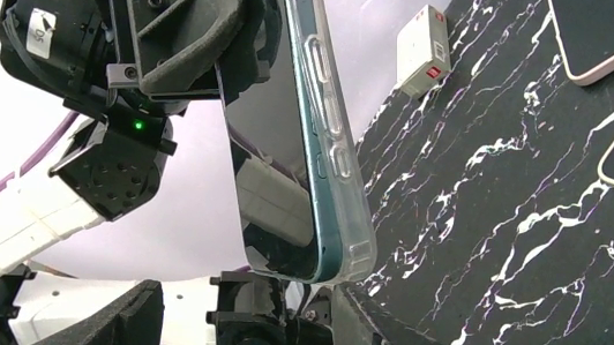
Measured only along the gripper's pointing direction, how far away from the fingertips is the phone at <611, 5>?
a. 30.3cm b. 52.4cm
a.
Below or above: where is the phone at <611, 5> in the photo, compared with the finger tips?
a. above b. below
a.
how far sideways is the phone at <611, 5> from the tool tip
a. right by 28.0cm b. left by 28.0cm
a.
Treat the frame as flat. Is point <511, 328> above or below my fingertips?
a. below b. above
a.
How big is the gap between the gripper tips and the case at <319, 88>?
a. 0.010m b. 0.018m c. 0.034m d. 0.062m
d.
